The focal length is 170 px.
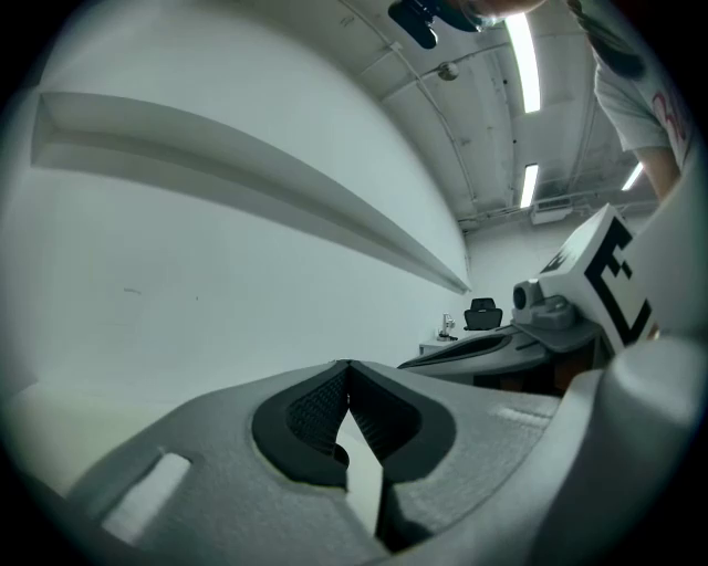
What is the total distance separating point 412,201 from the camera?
1.142 meters

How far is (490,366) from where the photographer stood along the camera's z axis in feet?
0.232

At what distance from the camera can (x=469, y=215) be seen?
326.1 cm

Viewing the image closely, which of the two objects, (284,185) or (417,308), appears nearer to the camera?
(284,185)

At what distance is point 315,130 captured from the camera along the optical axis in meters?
0.514

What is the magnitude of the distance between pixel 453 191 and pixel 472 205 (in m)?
0.720

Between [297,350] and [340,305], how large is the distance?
26.4cm

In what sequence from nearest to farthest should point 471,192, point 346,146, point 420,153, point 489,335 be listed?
point 489,335
point 346,146
point 420,153
point 471,192

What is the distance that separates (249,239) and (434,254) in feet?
4.359

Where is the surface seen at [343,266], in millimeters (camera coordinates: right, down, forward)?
(-48, -65, 764)

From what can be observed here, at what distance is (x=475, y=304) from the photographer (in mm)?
2034

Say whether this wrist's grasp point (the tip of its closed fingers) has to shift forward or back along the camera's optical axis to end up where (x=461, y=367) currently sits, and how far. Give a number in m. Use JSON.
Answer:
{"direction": "back", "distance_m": 0.028}

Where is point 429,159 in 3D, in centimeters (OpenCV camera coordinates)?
(112.2, -180.2, 202.5)

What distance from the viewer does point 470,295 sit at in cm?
377.6

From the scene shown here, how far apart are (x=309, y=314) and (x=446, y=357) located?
53.6 cm

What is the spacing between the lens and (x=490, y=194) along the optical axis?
2681mm

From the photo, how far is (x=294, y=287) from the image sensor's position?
56.9 centimetres

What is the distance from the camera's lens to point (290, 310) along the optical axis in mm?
546

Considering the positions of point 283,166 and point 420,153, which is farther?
point 420,153

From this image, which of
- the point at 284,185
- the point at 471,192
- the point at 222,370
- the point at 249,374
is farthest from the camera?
the point at 471,192

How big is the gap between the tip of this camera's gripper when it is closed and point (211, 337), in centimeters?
47.0

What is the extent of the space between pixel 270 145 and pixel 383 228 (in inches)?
26.75

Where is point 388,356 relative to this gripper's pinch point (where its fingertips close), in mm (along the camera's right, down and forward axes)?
(202, 403, 835)

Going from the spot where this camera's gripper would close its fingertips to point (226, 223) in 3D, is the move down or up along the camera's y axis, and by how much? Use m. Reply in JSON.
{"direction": "up", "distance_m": 0.227}

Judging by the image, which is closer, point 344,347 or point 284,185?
point 284,185

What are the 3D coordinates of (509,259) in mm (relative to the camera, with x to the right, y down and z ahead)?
(3859, -544, 3241)

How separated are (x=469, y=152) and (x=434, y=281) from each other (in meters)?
2.224
